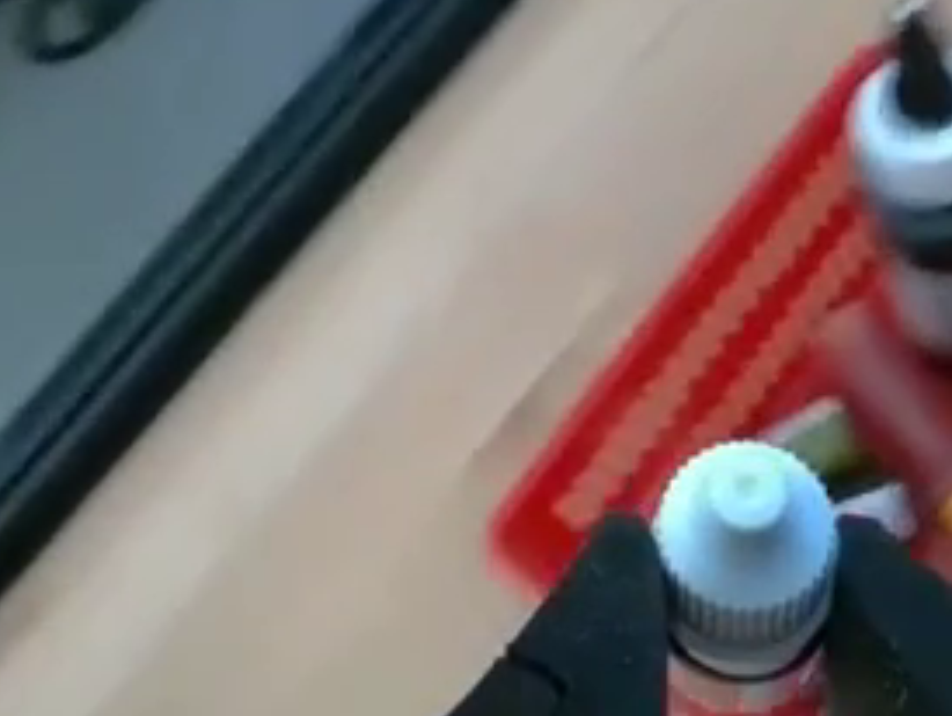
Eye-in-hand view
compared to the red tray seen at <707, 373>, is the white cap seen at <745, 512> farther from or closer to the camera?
Closer.
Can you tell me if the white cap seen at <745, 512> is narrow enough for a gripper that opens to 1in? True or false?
True.
